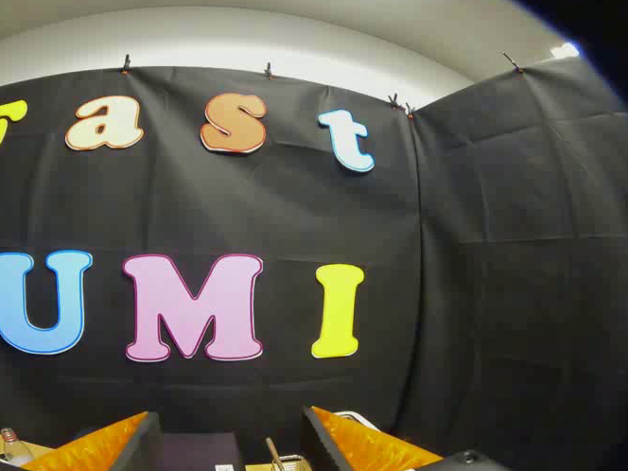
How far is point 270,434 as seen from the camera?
0.662 metres

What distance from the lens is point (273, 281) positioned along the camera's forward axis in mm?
759

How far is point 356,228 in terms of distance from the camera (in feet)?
2.927

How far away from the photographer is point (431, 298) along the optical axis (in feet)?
3.029

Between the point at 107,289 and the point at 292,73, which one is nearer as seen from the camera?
the point at 107,289

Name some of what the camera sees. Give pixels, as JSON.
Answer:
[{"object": "glass bottle", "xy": [13, 446]}]

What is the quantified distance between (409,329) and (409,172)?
1.932 feet

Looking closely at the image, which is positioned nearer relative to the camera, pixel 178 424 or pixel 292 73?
pixel 178 424

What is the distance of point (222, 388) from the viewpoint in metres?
0.646

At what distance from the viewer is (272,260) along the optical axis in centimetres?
77.0

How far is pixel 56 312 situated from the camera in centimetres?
52.4

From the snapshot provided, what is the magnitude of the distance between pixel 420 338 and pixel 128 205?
3.124 ft

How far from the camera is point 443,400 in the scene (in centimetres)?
80.4

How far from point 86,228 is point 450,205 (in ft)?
3.443

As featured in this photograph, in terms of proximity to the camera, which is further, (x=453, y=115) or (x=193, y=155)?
(x=453, y=115)

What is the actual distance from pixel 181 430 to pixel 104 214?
0.668 m

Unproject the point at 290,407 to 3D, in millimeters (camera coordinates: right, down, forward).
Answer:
(-36, 514, 702)

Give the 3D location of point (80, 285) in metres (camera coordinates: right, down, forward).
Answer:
(-0.539, 0.118, 0.567)
